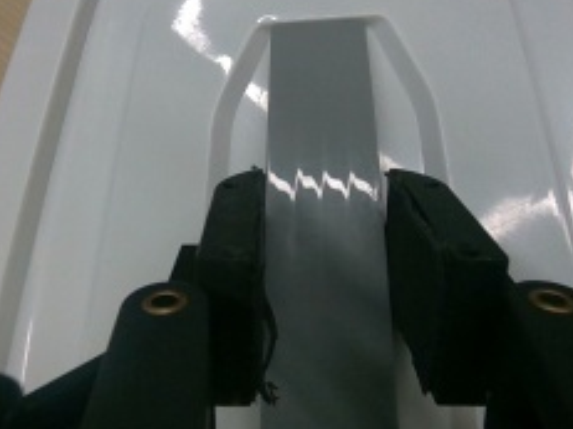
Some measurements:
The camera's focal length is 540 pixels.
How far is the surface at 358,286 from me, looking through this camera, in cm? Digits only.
9
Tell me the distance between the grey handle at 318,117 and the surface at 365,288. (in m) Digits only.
0.04
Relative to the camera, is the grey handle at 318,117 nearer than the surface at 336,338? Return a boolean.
false
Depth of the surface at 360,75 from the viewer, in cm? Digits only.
12
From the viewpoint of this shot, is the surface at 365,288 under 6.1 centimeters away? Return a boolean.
false
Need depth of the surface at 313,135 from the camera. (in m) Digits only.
0.11
